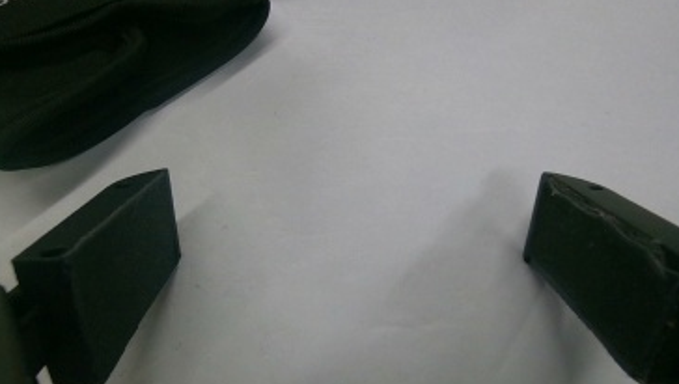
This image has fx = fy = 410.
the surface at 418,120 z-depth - 12.1 centimetres.
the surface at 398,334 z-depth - 9.3 centimetres.
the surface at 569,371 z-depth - 9.2 centimetres.
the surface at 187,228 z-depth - 10.2 centimetres.
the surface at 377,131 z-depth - 11.8 centimetres.
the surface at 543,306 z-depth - 9.8 centimetres.
